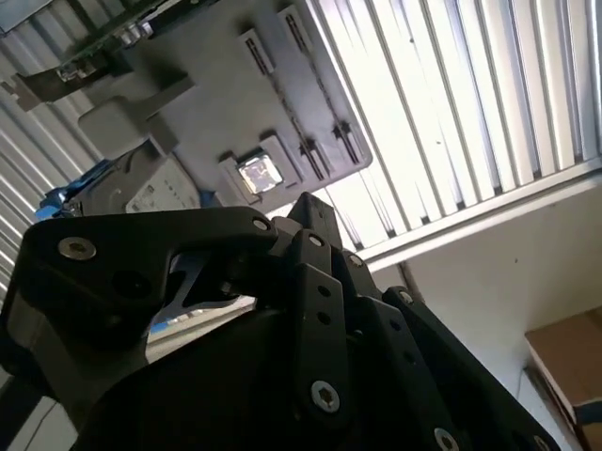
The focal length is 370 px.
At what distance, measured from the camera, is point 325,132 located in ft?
1.141

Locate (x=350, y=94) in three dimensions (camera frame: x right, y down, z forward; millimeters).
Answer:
(46, -119, 339)

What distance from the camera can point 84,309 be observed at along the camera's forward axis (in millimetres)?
66

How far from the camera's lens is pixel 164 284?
0.246 ft

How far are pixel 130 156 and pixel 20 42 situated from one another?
14.9cm

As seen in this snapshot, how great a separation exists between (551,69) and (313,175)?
23.2cm

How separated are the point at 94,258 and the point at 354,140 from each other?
30.8cm

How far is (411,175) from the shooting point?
15.02 inches

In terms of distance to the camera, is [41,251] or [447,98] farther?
[447,98]

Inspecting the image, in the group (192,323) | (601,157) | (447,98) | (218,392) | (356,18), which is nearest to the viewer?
(218,392)

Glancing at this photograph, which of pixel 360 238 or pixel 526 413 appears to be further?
pixel 360 238

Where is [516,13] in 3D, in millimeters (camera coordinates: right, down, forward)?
(179, -175, 305)

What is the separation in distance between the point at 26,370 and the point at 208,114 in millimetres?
298

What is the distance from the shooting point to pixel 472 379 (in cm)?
8.6

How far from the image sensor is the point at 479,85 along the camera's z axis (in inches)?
13.20

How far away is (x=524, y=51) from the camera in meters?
0.319

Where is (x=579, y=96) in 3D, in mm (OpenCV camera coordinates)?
(257, -119, 339)

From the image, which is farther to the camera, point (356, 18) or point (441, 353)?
point (356, 18)

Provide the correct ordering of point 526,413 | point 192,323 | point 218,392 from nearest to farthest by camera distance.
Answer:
point 218,392, point 526,413, point 192,323

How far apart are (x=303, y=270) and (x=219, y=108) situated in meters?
0.280

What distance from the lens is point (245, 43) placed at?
0.294m

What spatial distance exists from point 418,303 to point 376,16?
0.907 feet

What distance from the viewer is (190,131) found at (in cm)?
34.9
